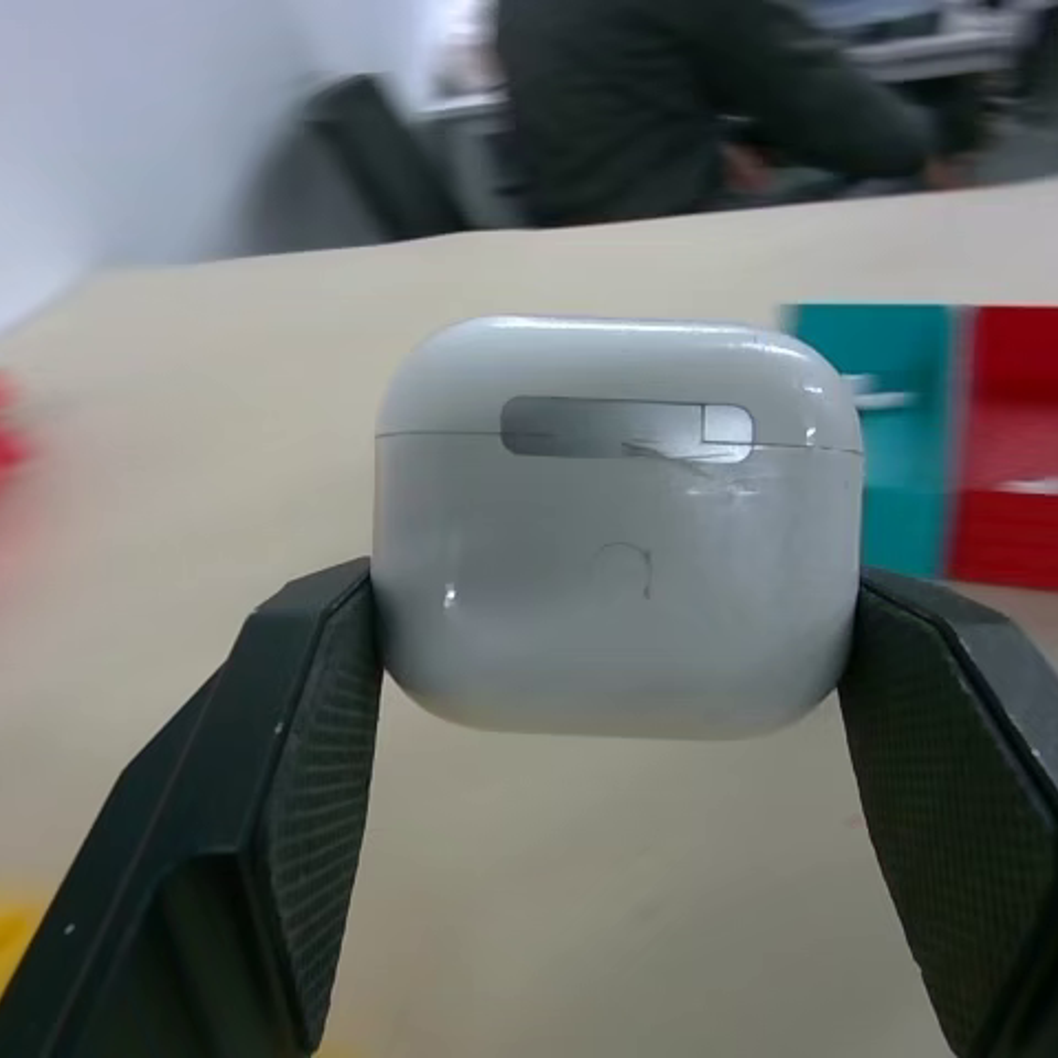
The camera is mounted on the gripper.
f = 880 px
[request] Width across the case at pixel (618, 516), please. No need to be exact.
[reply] 5 centimetres
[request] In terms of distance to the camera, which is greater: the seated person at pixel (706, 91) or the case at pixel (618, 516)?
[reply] the seated person
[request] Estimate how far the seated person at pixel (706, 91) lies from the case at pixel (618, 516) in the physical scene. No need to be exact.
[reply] 96 centimetres
